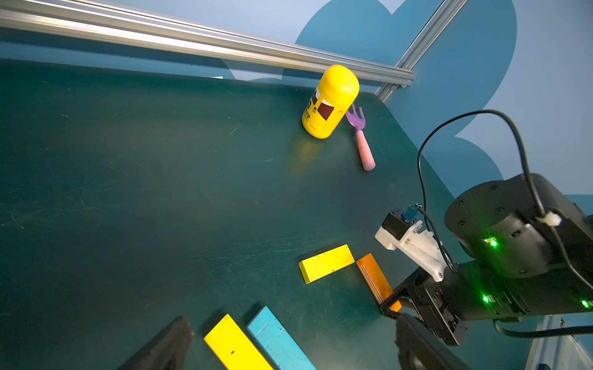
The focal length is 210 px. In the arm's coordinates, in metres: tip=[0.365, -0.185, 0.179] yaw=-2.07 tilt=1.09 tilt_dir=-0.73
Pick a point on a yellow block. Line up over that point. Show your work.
Yellow block: pixel (237, 353)
Where the gripper would land: (234, 328)
Gap right in the picture ≈ 0.007 m
Gap up in the picture ≈ -0.020 m
Picture right, in the arm's axes = (cos(yaw), sin(yaw)) = (cos(-2.07), sin(-2.07)) = (-0.479, -0.878)
Picture up, in the arm's axes = (-sin(yaw), cos(yaw)) = (0.878, -0.479)
Move = gap right * picture right + gap up * picture up = 0.007 * (-0.479, -0.878) + (-0.020) * (0.878, -0.479) = (-0.021, 0.003) m
New position = tip + move = (0.365, -0.185) + (-0.021, 0.003) = (0.344, -0.182) m
Distance to move = sqrt((-0.021)^2 + 0.003^2) = 0.021 m
Already lined up (within 0.02 m)? 0.021 >= 0.02, so no
